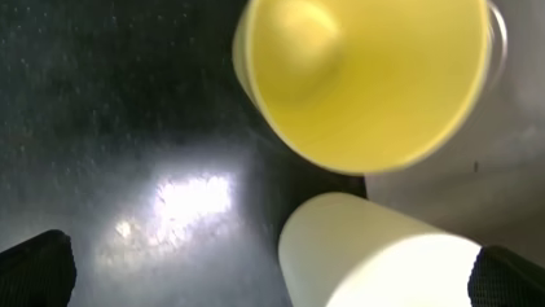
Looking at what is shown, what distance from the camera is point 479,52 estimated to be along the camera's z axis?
127 mm

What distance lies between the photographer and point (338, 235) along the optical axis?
0.166m

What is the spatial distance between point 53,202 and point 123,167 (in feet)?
0.112

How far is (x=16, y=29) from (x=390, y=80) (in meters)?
0.154

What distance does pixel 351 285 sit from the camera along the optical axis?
0.457 feet

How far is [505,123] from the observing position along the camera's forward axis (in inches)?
18.60

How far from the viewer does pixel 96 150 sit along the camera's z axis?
0.606ft

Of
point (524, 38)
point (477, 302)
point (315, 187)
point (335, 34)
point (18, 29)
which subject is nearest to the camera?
point (477, 302)

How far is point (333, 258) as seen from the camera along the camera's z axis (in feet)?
0.510

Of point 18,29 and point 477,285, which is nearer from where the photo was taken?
point 477,285

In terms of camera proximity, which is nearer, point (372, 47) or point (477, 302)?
point (477, 302)

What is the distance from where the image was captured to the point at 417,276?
0.142 metres

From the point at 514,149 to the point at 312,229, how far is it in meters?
0.387

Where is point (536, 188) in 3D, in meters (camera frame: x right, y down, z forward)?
(0.294, 0.039, 0.483)

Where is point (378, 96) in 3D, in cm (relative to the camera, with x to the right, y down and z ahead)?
(4.1, -2.2, 16.6)

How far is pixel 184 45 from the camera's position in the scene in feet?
0.617

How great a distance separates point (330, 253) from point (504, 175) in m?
0.395

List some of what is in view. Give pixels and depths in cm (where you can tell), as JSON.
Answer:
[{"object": "yellow cup", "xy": [364, 33]}, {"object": "white cup", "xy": [395, 299], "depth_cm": 14.3}]
